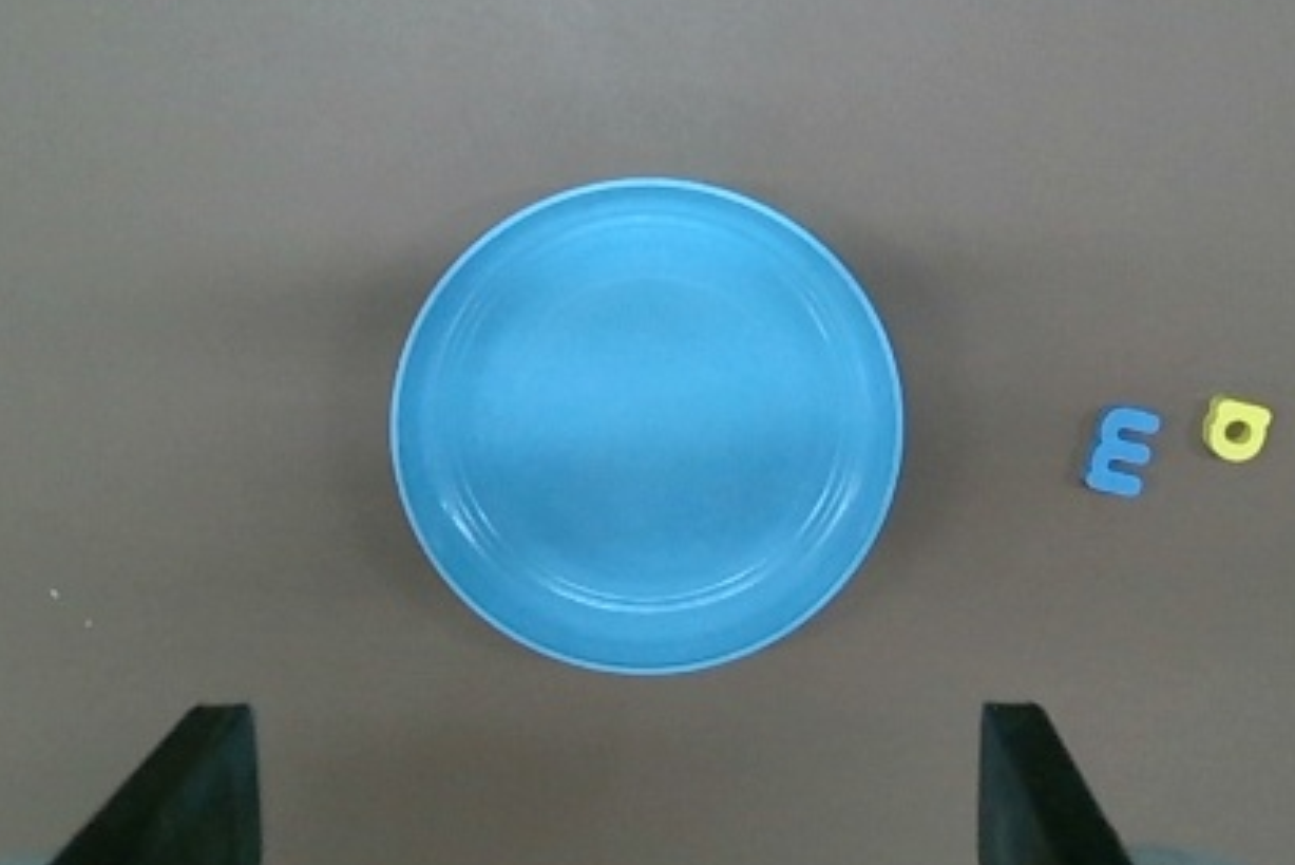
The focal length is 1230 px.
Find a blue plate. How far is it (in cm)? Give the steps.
Location: (650, 388)
Edge pixels: (394, 427), (900, 427)
Apparent size = 900 - 394 = 506 px
Actual size ≈ 19.7 cm
Distance from the camera = focal length * actual size / apparent size = 1230 * 19.7 / 506 = 47.9 cm
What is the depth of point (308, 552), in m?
0.499
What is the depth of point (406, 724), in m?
0.513
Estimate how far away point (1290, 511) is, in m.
0.525
